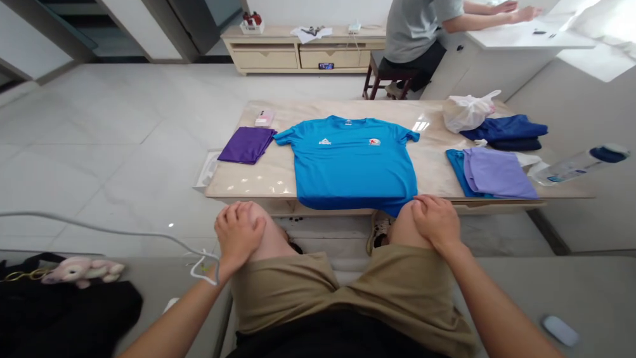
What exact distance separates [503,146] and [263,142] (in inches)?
38.41

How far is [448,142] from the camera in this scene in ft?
2.606

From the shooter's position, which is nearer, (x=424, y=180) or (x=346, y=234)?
(x=424, y=180)

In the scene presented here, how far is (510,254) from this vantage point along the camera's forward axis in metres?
0.935

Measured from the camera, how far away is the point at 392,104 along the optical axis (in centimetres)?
103.0

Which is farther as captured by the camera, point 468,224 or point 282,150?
point 468,224

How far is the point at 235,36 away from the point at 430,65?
1.666 meters

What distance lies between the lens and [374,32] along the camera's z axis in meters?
1.628

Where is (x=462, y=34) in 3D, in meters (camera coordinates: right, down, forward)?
(0.701, -0.932, 0.854)

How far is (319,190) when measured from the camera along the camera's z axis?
0.675 meters

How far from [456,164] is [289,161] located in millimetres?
632

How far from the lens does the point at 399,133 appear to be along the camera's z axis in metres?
0.834

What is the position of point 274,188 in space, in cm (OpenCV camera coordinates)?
(-66.4, 18.7, 308.5)

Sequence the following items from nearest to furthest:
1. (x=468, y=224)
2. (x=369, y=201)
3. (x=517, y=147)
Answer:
(x=369, y=201) → (x=517, y=147) → (x=468, y=224)

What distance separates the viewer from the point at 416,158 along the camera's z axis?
76.3 cm

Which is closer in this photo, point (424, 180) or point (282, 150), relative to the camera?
point (424, 180)

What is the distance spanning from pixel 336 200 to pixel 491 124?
2.520ft

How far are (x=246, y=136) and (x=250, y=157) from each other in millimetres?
142

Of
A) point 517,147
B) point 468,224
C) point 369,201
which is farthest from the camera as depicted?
point 468,224

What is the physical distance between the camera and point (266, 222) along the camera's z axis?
0.523 meters

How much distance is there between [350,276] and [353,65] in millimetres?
2225

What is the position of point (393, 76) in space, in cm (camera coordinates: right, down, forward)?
(55.4, -100.6, 135.5)

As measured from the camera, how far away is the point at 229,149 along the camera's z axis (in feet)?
2.606
